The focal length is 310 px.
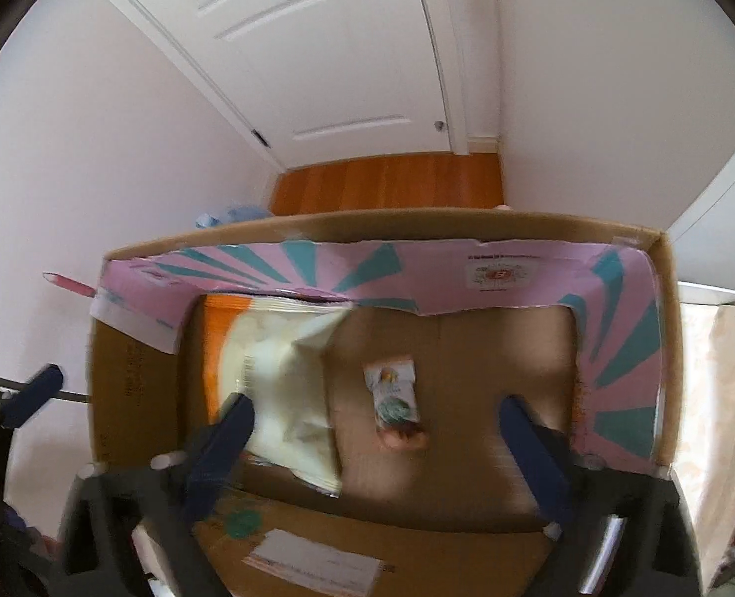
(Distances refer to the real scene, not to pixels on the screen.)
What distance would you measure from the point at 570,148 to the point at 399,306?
33.2 cm

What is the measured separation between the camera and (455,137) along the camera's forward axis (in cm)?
99.6

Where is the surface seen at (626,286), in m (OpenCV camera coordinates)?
(0.099, -0.006, 0.085)

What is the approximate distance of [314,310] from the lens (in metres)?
0.173

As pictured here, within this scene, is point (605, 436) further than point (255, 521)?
No

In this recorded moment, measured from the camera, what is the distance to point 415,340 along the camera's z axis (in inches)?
6.98

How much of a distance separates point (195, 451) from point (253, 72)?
1.111 meters

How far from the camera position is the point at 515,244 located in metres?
0.088

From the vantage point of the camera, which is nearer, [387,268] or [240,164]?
[387,268]

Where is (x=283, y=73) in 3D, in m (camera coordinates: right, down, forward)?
(-0.279, -0.747, 0.773)

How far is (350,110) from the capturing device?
3.076 ft

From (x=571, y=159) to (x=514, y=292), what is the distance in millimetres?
300

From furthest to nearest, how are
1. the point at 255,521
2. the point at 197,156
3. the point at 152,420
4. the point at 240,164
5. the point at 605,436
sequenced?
the point at 240,164, the point at 197,156, the point at 152,420, the point at 255,521, the point at 605,436

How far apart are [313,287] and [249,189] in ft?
3.970

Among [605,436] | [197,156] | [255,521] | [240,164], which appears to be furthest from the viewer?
[240,164]

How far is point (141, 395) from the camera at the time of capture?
0.184 m

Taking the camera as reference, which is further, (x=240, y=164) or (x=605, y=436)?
(x=240, y=164)

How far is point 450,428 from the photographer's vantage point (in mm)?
159

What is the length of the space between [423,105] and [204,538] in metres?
1.138

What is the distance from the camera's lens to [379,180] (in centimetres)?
114.5

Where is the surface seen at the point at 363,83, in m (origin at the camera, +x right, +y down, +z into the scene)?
(-0.016, -0.702, 0.811)

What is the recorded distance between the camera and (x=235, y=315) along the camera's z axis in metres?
0.176

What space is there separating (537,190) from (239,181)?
1089mm
